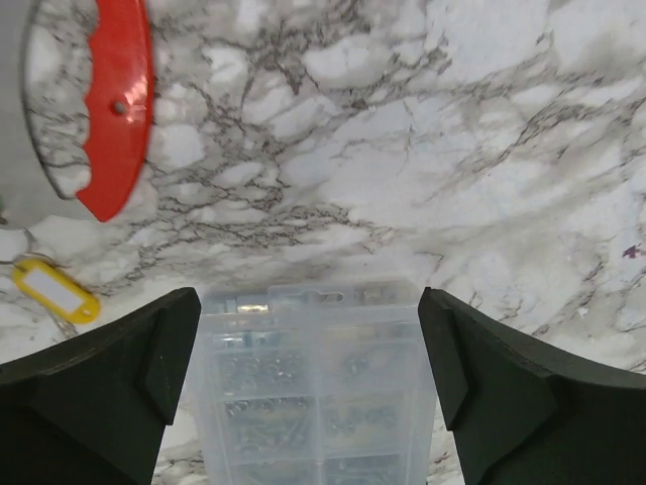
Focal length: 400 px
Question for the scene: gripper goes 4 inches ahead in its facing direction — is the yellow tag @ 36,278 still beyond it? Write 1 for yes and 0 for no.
0
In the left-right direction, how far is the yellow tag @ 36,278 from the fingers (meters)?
0.154 meters left.
